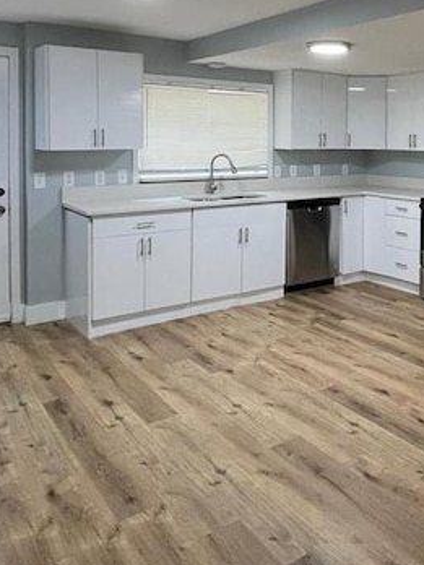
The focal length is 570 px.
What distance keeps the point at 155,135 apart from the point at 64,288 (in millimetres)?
1467

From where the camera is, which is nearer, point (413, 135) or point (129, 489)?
point (129, 489)

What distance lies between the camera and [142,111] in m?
4.79

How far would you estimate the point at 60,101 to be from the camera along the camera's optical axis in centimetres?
440

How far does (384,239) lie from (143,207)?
94.7 inches

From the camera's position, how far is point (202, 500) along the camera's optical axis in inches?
103

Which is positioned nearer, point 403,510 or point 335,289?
point 403,510

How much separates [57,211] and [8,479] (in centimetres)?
248

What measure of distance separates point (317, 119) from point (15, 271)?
9.87ft

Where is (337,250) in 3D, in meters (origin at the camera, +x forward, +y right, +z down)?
(5.60, 1.26, -0.34)

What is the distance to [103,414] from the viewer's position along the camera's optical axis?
341cm

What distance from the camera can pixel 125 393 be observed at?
11.9ft

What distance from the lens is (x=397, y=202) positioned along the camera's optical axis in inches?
208

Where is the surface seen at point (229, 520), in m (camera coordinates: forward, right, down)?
(2.48, 0.11, 0.88)

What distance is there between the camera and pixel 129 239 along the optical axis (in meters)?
4.52

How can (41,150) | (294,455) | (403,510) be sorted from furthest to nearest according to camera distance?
1. (41,150)
2. (294,455)
3. (403,510)

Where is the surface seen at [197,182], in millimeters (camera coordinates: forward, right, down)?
(5409, -109, -973)

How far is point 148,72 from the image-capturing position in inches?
191

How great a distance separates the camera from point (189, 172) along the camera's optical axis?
5370 millimetres

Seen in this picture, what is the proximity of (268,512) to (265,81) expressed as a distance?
418cm

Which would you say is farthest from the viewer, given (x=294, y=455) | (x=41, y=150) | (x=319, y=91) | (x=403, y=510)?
(x=319, y=91)

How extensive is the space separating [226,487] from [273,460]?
277 millimetres

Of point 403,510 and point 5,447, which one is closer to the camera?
point 403,510
